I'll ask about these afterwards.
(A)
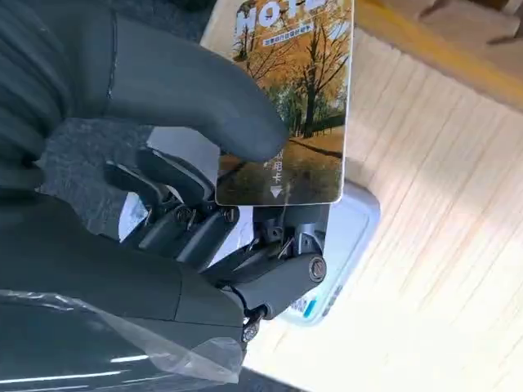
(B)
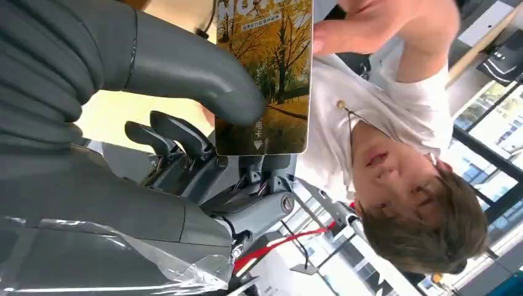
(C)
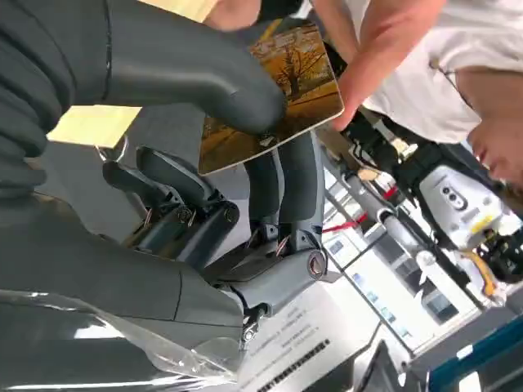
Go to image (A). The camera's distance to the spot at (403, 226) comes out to 21.8 cm.
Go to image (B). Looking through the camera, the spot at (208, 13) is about 47.9 cm away.
